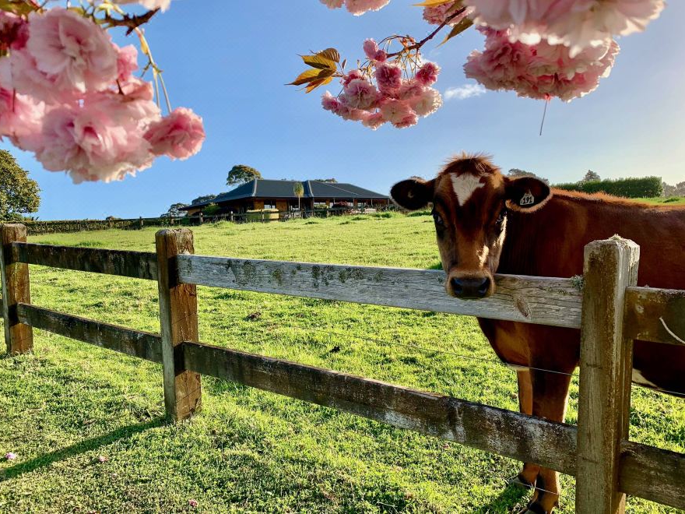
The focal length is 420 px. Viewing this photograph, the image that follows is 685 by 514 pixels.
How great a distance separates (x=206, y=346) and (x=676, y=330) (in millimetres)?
2826

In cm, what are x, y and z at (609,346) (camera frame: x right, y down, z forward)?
(104, 35, 165)

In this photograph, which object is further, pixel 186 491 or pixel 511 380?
pixel 511 380

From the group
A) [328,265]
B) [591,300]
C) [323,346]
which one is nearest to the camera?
[591,300]

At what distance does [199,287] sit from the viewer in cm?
859

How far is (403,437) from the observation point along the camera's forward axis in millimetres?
3172

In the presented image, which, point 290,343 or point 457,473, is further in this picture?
point 290,343

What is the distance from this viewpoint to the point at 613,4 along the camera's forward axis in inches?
23.7

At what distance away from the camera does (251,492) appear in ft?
8.65

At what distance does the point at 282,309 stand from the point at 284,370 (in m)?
4.06

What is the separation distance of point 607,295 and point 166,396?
3.20 metres

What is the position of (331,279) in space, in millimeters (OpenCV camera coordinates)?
(-68, 139, 2548)

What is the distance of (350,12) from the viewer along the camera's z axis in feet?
5.53

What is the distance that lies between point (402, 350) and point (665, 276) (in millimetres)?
2885

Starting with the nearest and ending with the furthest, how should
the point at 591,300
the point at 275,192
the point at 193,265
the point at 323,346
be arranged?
1. the point at 591,300
2. the point at 193,265
3. the point at 323,346
4. the point at 275,192

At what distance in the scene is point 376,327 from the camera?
5762 millimetres

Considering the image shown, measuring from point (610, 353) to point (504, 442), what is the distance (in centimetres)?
64

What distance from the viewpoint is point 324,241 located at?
610 inches

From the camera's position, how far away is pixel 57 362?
15.4 feet

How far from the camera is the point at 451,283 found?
205 centimetres

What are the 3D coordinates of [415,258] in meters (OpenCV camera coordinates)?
(1.73, 0.05, 10.12)

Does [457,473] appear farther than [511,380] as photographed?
No

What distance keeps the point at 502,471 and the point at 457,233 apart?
5.61ft
